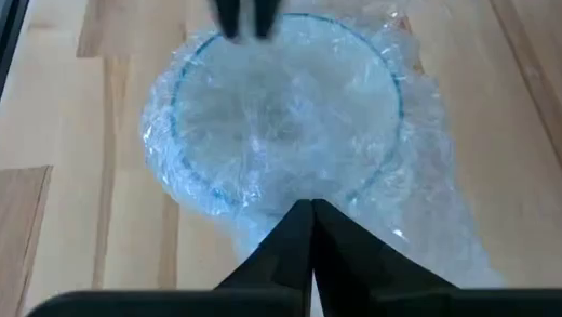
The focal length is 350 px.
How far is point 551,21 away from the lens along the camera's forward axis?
277mm

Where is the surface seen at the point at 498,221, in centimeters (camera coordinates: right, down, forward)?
(13.5, 3.9, 21.5)

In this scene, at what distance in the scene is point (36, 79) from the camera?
0.888ft

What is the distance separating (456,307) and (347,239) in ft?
0.137

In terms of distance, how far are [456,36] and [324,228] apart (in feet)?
0.835

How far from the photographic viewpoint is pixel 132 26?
11.37 inches

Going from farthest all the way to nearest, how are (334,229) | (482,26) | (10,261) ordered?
(482,26), (10,261), (334,229)

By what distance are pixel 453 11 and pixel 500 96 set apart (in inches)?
3.34

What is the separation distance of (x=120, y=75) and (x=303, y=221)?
0.778 ft

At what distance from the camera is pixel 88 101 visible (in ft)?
0.855

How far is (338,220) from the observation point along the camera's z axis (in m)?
0.088

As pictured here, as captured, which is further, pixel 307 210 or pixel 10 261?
pixel 10 261

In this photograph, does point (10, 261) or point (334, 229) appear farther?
point (10, 261)

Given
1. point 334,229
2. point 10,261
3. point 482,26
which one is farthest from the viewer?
point 482,26

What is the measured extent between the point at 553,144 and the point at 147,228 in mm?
274

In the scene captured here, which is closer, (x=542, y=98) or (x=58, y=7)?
(x=542, y=98)

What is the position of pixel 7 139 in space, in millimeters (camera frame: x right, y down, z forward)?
(-196, -14, 250)

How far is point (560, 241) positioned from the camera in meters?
0.209

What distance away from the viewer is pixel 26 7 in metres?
0.303

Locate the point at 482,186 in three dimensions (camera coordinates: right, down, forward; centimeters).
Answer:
(13.0, 1.8, 22.4)

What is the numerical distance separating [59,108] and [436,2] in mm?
308

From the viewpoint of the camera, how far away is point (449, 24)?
27.9cm

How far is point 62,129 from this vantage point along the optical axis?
25.2cm
